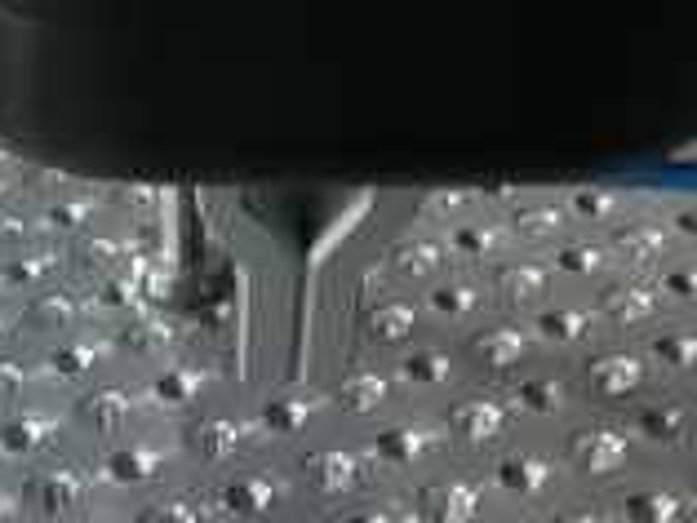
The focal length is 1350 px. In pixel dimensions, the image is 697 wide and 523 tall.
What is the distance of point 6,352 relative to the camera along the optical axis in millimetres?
238

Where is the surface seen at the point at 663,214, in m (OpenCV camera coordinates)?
(0.064, -0.009, 0.285)

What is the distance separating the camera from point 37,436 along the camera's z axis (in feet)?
0.73

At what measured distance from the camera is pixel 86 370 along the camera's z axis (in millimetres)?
237

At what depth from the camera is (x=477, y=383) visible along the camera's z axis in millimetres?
241

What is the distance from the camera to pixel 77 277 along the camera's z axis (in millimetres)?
256

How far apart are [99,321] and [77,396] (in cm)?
2.0

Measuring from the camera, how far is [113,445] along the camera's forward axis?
0.728 ft

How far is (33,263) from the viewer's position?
0.853ft

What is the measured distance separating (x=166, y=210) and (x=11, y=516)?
0.216 ft

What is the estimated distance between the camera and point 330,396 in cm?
23.6

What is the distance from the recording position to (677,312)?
10.23 inches

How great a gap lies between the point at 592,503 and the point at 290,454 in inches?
1.91

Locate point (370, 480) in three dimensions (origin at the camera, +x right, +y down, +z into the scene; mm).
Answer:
(4, 36, 221)

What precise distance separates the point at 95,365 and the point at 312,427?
0.04m

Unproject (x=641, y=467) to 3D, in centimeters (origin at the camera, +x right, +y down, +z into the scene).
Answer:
(4.7, 3.4, 22.7)
